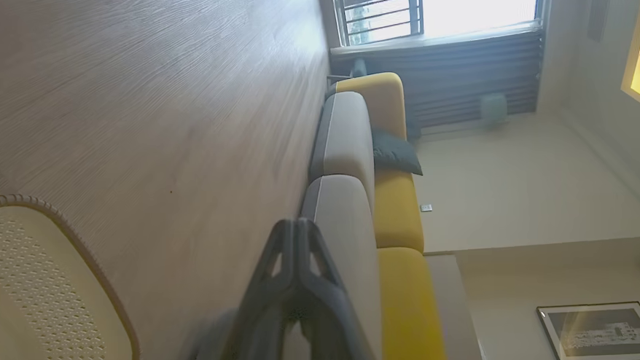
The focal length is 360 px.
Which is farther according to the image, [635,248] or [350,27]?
[350,27]

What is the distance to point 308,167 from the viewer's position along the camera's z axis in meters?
2.12

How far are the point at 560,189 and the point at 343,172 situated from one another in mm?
1816

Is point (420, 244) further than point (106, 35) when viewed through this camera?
Yes

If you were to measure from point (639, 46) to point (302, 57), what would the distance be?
8.202ft

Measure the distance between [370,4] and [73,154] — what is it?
12.173 feet

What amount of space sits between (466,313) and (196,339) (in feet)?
5.60

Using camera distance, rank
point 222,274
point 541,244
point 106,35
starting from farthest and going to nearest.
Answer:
point 541,244
point 222,274
point 106,35

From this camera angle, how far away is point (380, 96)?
2.97 m

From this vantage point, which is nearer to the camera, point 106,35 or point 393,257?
point 106,35

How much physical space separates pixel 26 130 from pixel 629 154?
3566 mm

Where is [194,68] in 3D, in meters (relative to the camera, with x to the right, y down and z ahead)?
(-0.351, -0.311, 0.983)

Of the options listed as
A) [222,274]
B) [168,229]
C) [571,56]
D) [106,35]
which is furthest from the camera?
[571,56]

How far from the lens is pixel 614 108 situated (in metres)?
2.89

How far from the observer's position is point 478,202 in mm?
2791

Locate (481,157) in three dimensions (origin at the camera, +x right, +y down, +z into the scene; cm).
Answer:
(144.6, -20.1, 326.6)

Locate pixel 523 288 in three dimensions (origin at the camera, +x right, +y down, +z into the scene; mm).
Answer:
(1350, 721, 2391)

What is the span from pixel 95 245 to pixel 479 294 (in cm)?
242.3

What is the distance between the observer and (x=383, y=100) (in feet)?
9.78

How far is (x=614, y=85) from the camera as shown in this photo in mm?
2888

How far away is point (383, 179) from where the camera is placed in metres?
2.70

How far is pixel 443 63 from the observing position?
11.839ft

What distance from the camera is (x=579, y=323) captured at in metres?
2.15
